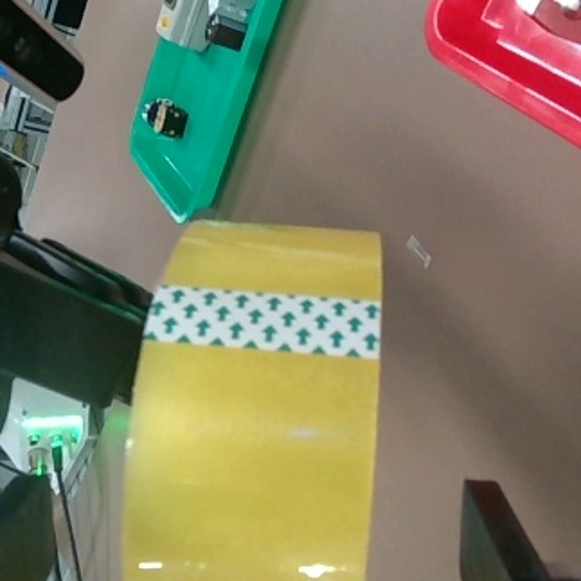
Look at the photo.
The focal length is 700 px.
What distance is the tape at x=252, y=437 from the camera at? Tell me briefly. 14.2 centimetres from the camera.
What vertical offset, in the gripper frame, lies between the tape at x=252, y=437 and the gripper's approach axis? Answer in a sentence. It's 2.2 centimetres up.
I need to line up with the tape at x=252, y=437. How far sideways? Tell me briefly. Should be 0.1 centimetres left.
